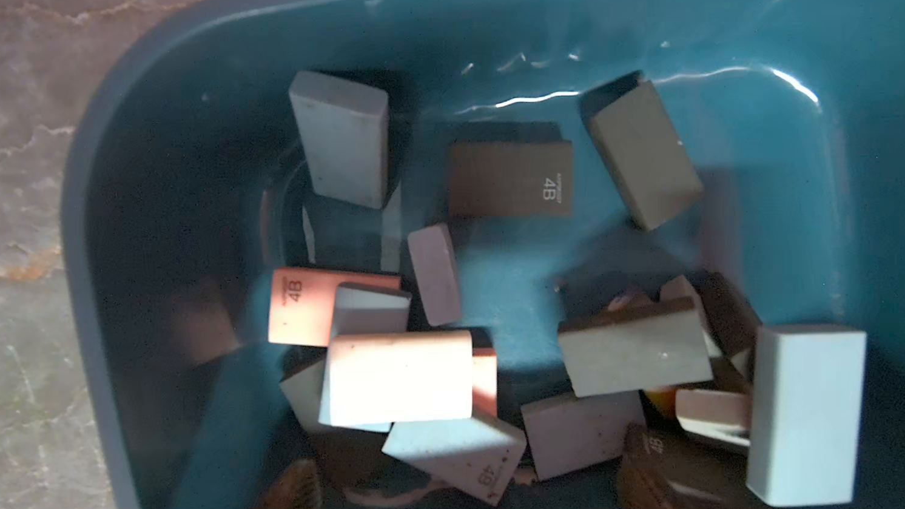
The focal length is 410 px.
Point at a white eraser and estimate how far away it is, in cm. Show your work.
Location: (809, 360)
Edges: (800, 505), (812, 325)
Size in pixels = sqrt((812 - 800)^2 + (505 - 325)^2) = 180 px
Real size: about 4.6 cm
Distance from the camera = focal length * real size / size in pixels = 410 * 4.6 / 180 = 10.5 cm
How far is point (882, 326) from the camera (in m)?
0.15
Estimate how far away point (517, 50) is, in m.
0.12
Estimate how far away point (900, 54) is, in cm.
12.4
